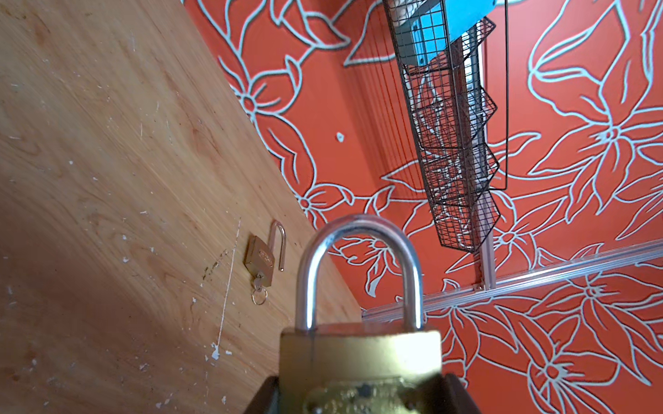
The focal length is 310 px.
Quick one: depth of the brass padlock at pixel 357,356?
3.2 in or so.
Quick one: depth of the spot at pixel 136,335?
10.2 in or so.
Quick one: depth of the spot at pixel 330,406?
3.2 in or so.
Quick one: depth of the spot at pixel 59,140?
9.8 in or so.
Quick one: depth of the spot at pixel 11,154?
8.6 in or so.
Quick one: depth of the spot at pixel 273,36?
20.1 in or so.
